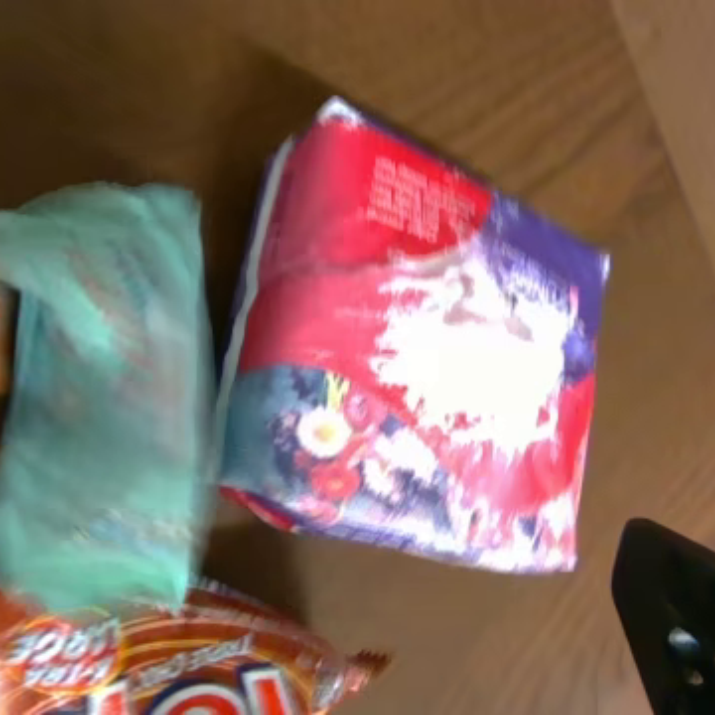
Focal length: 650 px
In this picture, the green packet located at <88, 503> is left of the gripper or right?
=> left
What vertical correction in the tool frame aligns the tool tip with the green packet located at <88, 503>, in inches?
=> down by 1.3 in
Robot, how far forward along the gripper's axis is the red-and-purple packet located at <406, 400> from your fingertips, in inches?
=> roughly 3.7 in
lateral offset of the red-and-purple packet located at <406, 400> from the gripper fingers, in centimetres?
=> right by 3.8 cm
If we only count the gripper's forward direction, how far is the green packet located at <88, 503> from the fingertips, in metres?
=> roughly 0.062 m
